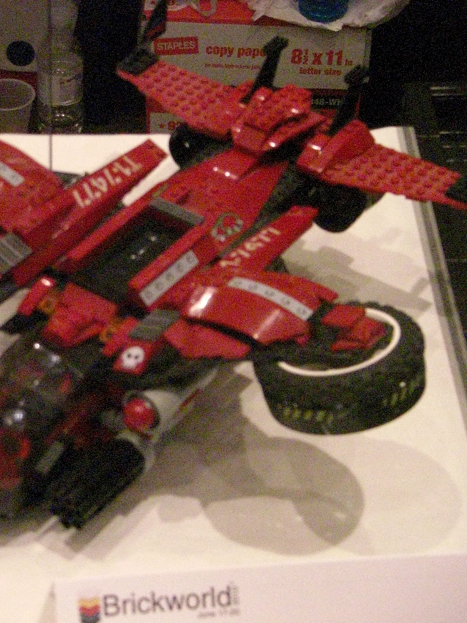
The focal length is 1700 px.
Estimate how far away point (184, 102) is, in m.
1.00
